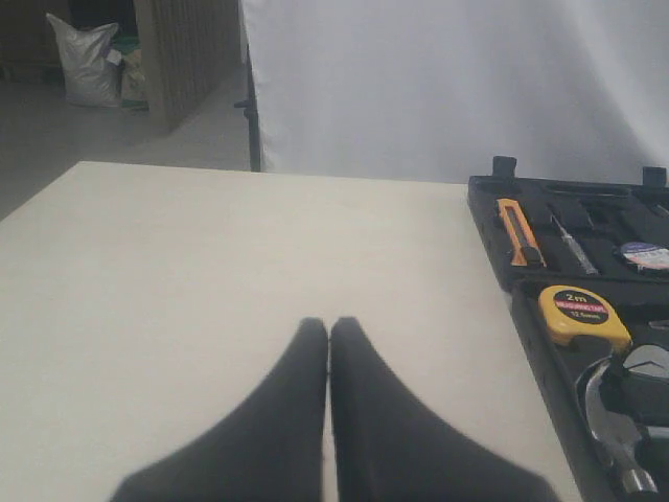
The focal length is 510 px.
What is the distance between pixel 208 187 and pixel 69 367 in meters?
0.304

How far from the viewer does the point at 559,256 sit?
18.70 inches

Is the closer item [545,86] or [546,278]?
[546,278]

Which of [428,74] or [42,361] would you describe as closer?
[42,361]

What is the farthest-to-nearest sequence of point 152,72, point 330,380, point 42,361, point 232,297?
point 152,72
point 232,297
point 42,361
point 330,380

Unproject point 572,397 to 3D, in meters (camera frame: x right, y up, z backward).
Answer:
(0.151, -0.107, -0.329)

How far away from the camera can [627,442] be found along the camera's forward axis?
11.67 inches

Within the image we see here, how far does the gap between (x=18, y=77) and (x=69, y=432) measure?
9.352 feet

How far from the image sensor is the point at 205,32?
7.517 feet

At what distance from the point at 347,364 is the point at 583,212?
0.533m

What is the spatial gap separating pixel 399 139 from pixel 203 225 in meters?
0.541

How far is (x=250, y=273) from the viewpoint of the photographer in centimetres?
47.4

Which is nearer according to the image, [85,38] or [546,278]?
[546,278]

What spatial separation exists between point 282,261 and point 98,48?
2260 millimetres

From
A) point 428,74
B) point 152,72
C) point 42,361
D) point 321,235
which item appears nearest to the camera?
point 42,361

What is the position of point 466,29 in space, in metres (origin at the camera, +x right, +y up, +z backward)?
(0.235, 0.347, -0.908)

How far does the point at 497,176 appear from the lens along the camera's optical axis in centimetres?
62.2

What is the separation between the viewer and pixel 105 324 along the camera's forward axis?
1.317 feet

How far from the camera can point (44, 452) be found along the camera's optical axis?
30.2 cm

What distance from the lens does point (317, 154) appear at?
1.005 meters

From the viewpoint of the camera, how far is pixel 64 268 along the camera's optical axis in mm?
462

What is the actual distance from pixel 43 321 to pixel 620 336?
1.417 ft

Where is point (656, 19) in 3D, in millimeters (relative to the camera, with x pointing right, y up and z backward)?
(549, 353, -879)
